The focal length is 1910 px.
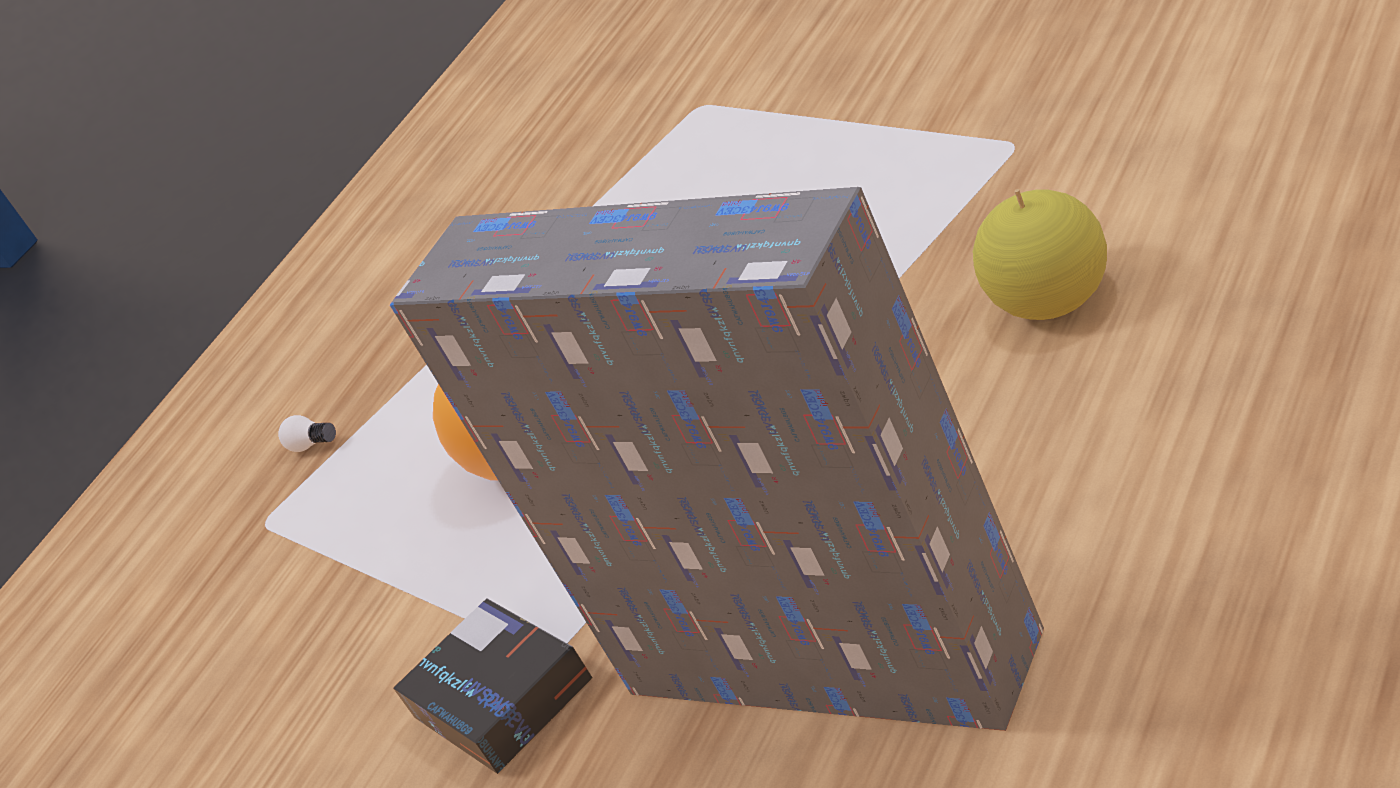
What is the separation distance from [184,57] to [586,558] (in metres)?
3.478

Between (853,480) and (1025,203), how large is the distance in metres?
0.290

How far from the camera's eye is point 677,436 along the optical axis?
729mm

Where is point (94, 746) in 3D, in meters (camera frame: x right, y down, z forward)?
(-0.319, 0.186, 1.010)

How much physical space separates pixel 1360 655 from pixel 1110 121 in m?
0.427

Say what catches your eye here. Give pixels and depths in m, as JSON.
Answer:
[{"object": "box", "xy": [493, 684], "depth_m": 0.885}]

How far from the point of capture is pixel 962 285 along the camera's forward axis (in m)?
1.019

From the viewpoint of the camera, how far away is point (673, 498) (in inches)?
29.86

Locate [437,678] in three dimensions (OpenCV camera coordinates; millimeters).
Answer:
(-124, 134, 904)

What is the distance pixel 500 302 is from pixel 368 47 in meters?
3.093

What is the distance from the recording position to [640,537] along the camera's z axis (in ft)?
2.582

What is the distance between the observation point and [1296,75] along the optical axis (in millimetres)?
1044

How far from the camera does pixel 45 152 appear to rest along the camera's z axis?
393.7 cm

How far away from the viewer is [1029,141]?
43.20 inches

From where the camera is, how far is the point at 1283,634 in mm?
762

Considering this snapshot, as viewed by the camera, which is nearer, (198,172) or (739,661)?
(739,661)

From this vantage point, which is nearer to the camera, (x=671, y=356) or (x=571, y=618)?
(x=671, y=356)

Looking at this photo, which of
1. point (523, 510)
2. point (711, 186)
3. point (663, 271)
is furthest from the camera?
point (711, 186)
